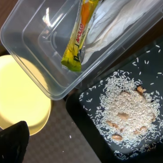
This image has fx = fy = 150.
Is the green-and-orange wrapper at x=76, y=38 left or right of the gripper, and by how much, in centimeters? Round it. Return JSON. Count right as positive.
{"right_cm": -4}
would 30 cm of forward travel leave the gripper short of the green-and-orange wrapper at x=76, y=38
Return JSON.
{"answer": false}
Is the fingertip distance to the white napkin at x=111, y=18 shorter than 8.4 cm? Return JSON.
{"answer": false}
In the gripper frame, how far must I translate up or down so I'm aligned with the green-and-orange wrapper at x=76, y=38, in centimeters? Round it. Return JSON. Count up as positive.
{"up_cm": 3}
